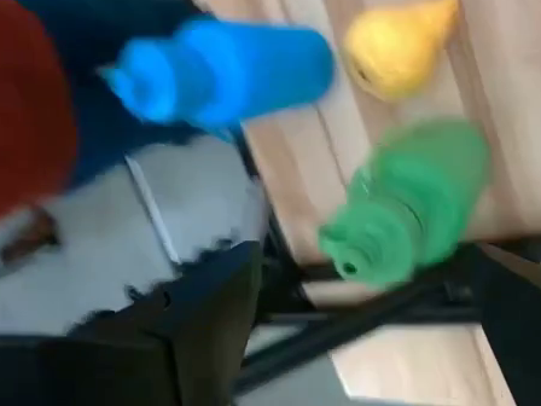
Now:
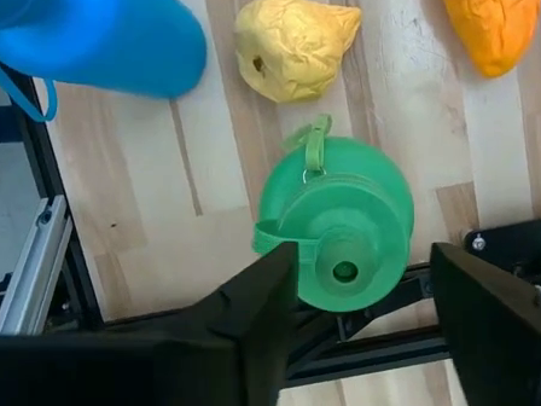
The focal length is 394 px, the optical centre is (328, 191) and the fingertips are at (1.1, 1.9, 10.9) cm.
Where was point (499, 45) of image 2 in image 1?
out of view
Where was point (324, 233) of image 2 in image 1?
[352, 238]
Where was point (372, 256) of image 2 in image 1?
[381, 255]
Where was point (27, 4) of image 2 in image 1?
[197, 96]
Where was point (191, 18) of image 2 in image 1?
[314, 38]
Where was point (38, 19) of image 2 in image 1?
[206, 99]
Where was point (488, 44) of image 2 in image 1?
out of view
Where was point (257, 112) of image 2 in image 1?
[379, 103]
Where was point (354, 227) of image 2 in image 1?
[372, 236]
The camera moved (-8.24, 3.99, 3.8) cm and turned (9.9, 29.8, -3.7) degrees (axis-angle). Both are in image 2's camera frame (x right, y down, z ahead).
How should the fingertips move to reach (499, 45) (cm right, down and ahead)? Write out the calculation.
Same point in image 1: out of view, so can't triangulate
Depth ≈ 25.9 cm
Right of the camera = (x - centre x) · depth / focal length = (499 - 328) · 25.9 / 394 = 11.2 cm
Down from the camera = (y - centre y) · depth / focal length = (45 - 191) · 25.9 / 394 = -9.6 cm
From the fingertips = (right, down, depth) - fingertips = (11.2, -9.6, 25.9) - (1.1, 1.9, 10.9) = (10.1, -11.5, 15.0) cm
If I closed now, would that point be between the fingertips? no
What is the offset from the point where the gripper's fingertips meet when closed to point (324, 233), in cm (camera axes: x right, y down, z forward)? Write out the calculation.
Same point in image 1: (352, 238)
Lens distortion: small
Corrected for the turn = (352, 238) rotated by (-9.9, -29.8, 3.7) degrees = (123, 315)
Shift in x = 123 - 324 = -201 px
Pixels from centre = 123 - 328 = -205 px
Depth = (focal length · move right - pixels from centre · move ahead) / shift = (394 · (-8.24) - (-205) · 3.8) / (-201) = (-3246.56 - (-779)) / (-201) = -2467.56 / (-201) = 12.3 cm
Right of the camera = (x - centre x) · depth / focal length = (324 - 328) · 12.3 / 394 = -0.1 cm
Down from the camera = (y - centre y) · depth / focal length = (233 - 191) · 12.3 / 394 = 1.3 cm
From the fingertips = (right, down, depth) - fingertips = (-0.1, 1.3, 12.3) - (1.1, 1.9, 10.9) = (-1.2, -0.6, 1.4) cm
If I closed now, would that point be between the fingertips? maybe
